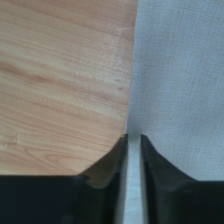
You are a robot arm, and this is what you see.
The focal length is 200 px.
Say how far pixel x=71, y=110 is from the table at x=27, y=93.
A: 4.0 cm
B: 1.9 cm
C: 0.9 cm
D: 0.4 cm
A
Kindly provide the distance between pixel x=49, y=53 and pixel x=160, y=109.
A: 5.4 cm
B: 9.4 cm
B
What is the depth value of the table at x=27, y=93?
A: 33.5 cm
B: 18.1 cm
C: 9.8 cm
B
